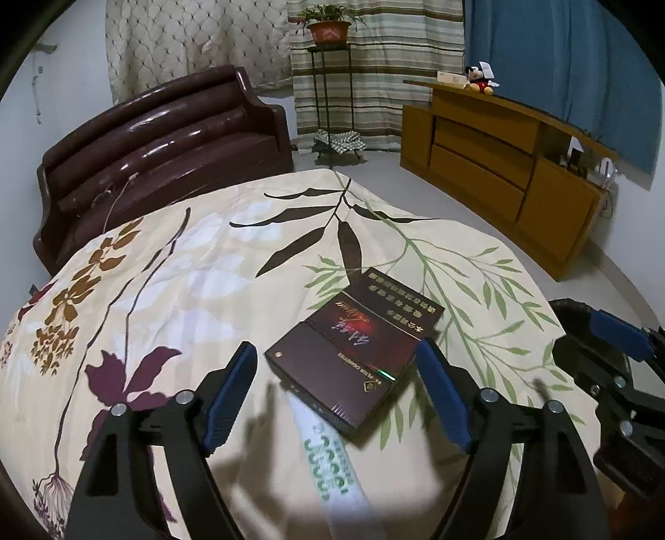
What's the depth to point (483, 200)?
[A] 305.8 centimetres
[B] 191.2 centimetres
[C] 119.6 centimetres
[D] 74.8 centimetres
[C] 119.6 centimetres
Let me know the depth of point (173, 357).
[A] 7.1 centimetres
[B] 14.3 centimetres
[B] 14.3 centimetres
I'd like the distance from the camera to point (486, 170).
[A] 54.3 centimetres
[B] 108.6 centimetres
[B] 108.6 centimetres
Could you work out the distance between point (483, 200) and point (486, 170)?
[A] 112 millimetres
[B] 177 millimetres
[B] 177 millimetres
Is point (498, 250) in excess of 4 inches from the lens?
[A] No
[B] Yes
[B] Yes
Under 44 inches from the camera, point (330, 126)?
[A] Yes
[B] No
[B] No
